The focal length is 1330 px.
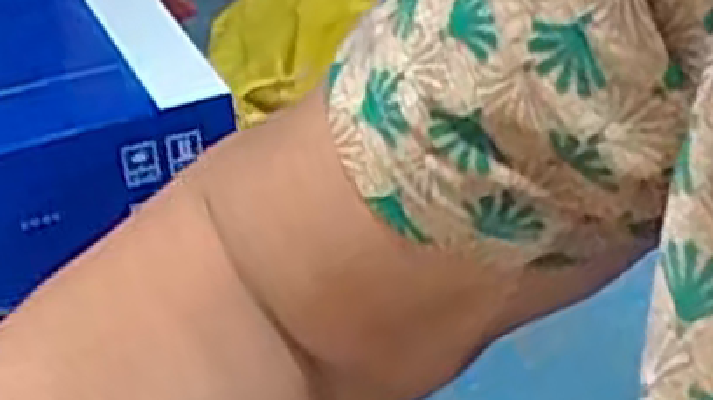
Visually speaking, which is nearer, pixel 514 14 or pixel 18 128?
pixel 514 14

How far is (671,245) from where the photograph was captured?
0.856 ft

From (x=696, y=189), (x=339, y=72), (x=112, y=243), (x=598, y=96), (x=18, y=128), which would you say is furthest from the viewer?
(x=18, y=128)

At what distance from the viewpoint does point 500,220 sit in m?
0.317

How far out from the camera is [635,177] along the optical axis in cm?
28.4

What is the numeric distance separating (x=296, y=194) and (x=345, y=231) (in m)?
0.020

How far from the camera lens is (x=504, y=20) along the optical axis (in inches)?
11.44

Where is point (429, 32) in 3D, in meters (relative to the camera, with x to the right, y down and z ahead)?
(0.017, -0.039, 0.310)

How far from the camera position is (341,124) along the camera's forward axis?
33.3cm

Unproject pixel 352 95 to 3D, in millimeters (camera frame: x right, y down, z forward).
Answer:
(-1, -26, 331)

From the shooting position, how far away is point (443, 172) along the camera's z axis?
12.29 inches

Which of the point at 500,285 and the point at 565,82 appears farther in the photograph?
the point at 500,285

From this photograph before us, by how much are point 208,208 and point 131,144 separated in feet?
1.602

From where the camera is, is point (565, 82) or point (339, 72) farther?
point (339, 72)

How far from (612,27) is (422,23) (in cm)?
5.5

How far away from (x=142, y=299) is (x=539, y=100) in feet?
0.431

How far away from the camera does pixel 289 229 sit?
351 millimetres

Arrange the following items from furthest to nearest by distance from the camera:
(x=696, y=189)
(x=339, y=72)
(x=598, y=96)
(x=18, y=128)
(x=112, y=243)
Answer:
1. (x=18, y=128)
2. (x=112, y=243)
3. (x=339, y=72)
4. (x=598, y=96)
5. (x=696, y=189)

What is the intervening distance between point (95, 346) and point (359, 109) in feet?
0.319

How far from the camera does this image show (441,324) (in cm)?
36.6

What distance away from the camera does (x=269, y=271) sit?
35.6 cm

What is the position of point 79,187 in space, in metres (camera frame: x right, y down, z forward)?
(-0.178, -0.008, 0.852)

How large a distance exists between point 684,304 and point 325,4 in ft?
4.961
